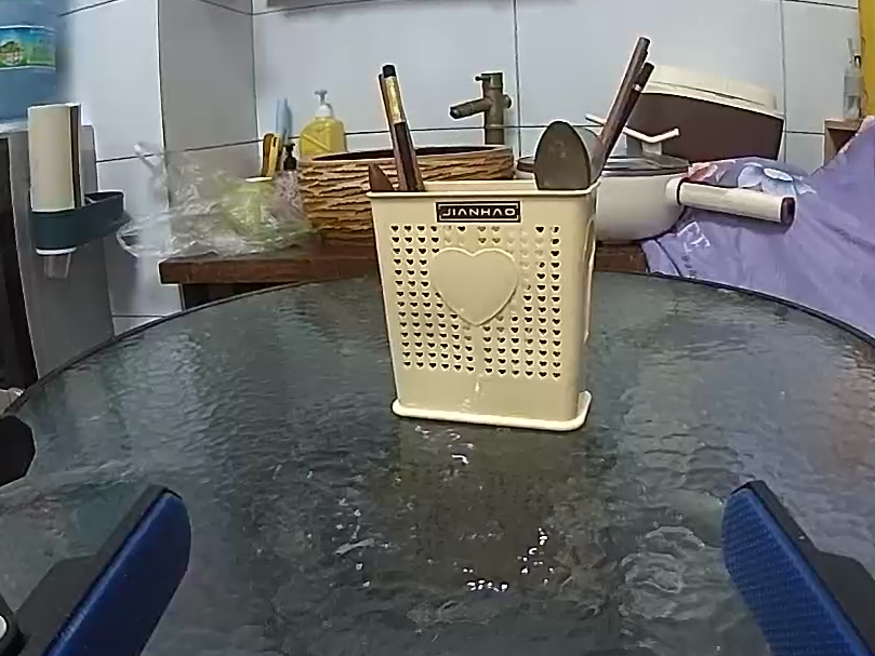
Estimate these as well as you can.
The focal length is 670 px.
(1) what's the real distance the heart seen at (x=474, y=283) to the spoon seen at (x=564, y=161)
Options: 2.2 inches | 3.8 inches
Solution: 3.8 inches
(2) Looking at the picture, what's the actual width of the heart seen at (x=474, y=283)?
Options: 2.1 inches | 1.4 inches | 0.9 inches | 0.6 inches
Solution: 2.1 inches
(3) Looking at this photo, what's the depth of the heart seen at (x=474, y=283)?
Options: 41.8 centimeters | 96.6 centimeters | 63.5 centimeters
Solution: 41.8 centimeters
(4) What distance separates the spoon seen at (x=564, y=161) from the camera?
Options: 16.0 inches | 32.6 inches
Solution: 16.0 inches
